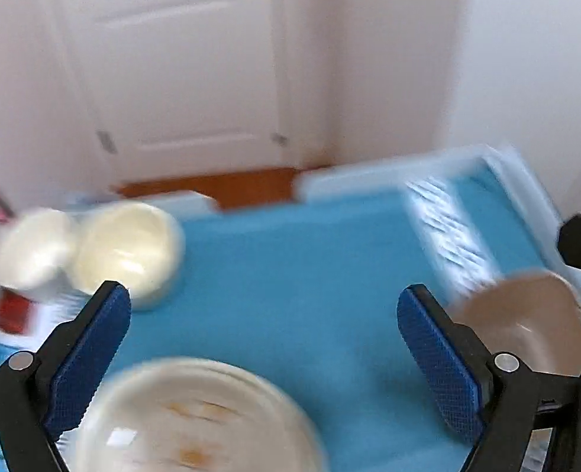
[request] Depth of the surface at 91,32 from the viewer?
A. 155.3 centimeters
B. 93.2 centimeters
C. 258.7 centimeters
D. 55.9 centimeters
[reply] B.
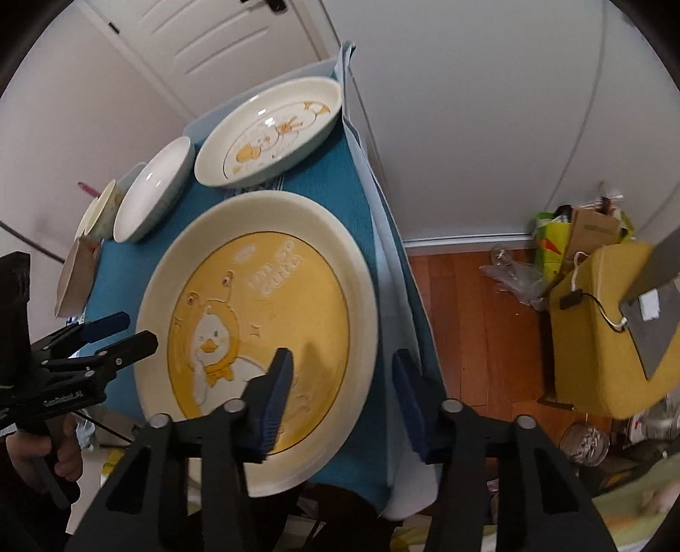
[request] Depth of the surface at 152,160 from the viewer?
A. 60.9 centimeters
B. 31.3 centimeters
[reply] B.
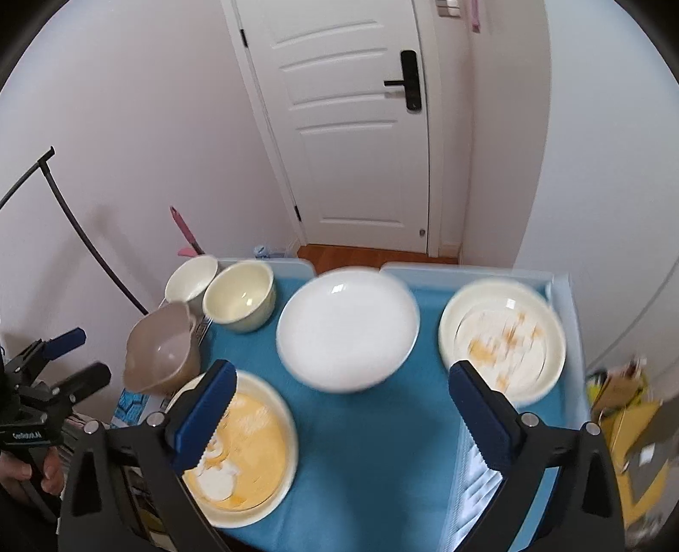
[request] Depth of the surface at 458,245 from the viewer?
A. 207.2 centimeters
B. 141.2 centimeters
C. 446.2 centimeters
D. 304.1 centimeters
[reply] B.
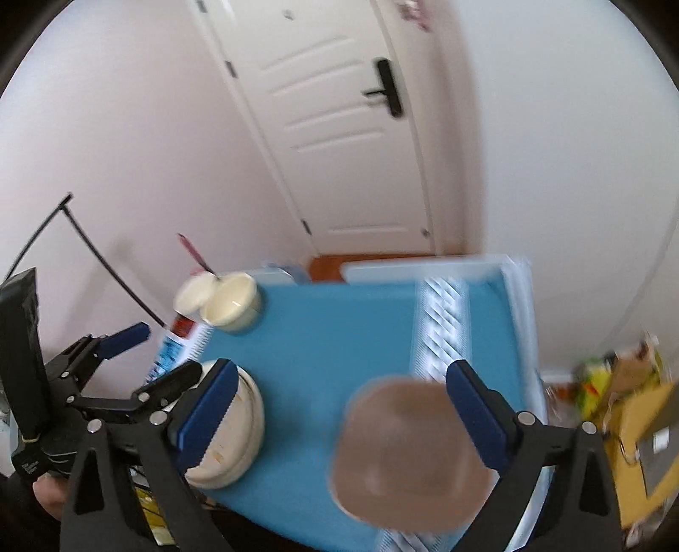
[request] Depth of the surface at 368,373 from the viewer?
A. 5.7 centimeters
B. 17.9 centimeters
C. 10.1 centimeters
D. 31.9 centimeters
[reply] D.
